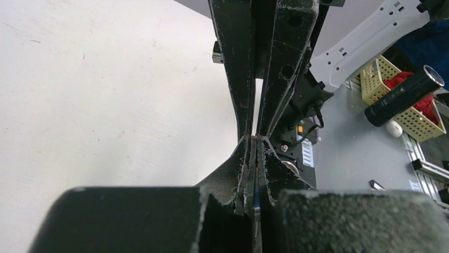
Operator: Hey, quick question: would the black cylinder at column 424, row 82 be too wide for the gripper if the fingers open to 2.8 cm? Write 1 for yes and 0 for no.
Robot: 1
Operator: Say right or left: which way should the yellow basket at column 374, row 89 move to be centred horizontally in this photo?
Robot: left
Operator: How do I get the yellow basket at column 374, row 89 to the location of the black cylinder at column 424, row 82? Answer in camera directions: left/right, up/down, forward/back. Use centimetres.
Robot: 7.1 cm right / 1.0 cm up / 13.6 cm back
